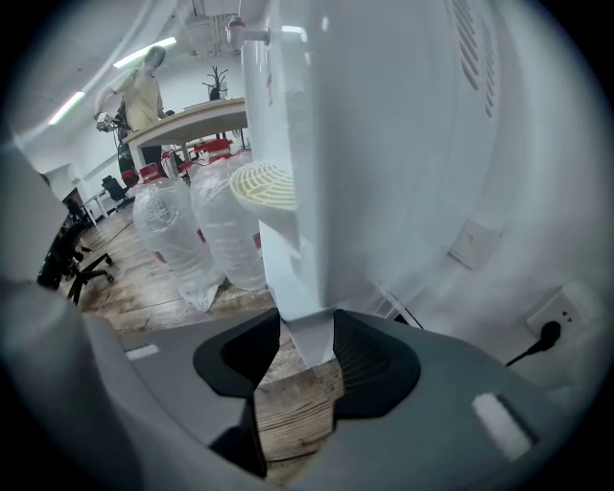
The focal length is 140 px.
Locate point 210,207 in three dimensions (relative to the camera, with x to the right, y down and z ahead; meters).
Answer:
(-0.258, -0.092, 0.338)

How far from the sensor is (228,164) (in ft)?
1.012

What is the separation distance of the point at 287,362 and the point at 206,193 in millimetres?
504

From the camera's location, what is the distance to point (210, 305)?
0.481m

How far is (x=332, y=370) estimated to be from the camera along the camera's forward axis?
0.310 m

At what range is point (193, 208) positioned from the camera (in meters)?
0.360

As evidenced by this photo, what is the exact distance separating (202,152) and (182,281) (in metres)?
0.493

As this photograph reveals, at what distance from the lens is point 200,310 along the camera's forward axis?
0.464 m

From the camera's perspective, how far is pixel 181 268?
1.465 ft

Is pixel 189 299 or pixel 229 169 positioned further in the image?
pixel 189 299

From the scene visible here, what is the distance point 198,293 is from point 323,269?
662mm

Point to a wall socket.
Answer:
(560, 308)

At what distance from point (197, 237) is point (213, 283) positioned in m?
0.214

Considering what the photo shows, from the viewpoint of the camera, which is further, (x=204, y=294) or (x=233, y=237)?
(x=204, y=294)

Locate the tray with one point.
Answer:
[268, 181]

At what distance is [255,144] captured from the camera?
22.3cm

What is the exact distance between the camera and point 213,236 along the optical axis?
39.0 cm

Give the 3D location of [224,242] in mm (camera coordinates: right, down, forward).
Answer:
(-254, 0, 404)

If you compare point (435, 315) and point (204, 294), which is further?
point (204, 294)
